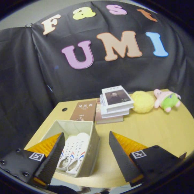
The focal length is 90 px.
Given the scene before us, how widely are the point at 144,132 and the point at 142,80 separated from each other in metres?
0.594

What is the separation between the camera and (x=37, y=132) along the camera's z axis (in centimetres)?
54.0

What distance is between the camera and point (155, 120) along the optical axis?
437 mm

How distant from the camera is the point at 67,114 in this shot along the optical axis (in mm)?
715

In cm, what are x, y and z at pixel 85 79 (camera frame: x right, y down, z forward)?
(-11.8, -21.3, 93.5)

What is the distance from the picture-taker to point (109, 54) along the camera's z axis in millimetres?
739

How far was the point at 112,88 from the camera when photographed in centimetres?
72.8

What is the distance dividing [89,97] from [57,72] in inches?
20.43

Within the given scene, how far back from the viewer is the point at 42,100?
89.8cm

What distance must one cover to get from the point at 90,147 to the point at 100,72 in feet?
2.529

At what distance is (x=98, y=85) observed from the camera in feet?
3.089

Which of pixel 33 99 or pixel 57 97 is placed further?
pixel 57 97

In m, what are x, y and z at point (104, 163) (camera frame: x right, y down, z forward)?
(0.045, 0.338, 0.282)

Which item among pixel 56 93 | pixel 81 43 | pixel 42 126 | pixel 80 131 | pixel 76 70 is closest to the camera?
pixel 80 131

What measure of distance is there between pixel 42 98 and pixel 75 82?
18.00 inches

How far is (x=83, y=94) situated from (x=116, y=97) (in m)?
0.547

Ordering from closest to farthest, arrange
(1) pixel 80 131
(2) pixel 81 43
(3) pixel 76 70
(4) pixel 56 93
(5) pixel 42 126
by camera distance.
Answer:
(1) pixel 80 131 < (5) pixel 42 126 < (2) pixel 81 43 < (3) pixel 76 70 < (4) pixel 56 93

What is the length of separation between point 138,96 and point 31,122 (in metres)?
1.022

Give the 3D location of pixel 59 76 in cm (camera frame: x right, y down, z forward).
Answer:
(-44.1, -28.2, 97.2)

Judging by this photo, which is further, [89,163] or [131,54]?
[131,54]

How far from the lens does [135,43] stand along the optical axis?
2.009 ft

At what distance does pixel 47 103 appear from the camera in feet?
3.116

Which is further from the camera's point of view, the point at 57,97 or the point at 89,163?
the point at 57,97
